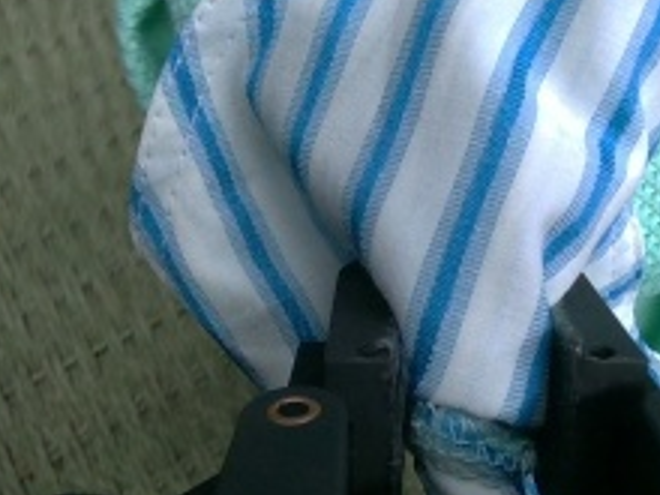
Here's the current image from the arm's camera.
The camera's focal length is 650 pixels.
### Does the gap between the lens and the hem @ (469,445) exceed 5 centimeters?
Yes.

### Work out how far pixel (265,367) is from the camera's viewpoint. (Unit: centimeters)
The camera is 10.4 centimeters from pixel (265,367).

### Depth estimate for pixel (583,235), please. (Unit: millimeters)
It's about 82 millimeters away.

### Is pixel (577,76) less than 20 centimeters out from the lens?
Yes.

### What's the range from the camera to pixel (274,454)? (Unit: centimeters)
Looks like 6.4 centimeters.

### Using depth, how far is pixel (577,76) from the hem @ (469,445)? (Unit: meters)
roughly 0.050 meters

